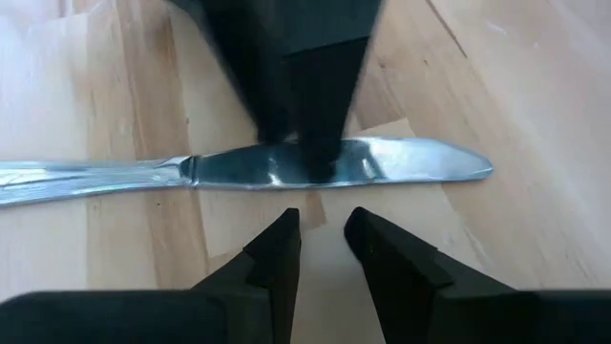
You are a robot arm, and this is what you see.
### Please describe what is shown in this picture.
A metal table knife lies on a light wooden surface, with dark gripper fingers at the bottom and a blurry dark two-pronged object reaching over it from the top.

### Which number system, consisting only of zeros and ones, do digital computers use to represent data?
The binary system

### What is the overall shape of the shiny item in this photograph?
Long and narrow

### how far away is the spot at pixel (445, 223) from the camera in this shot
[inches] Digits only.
4.1

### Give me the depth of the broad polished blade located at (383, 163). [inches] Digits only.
4.3

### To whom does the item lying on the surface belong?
The photograph does not reveal that.

